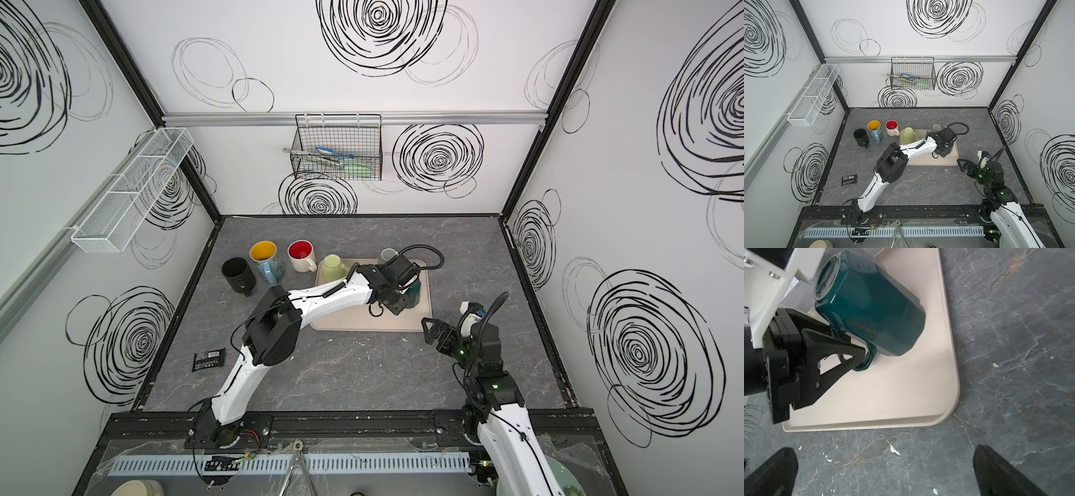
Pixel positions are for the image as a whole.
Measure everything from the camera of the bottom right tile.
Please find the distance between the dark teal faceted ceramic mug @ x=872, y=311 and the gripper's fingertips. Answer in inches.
roughly 5.0 inches
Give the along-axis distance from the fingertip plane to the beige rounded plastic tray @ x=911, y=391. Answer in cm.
Something like 10.6 centimetres.
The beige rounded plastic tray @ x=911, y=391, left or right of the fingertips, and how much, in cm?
2.9 centimetres to the right, roughly.
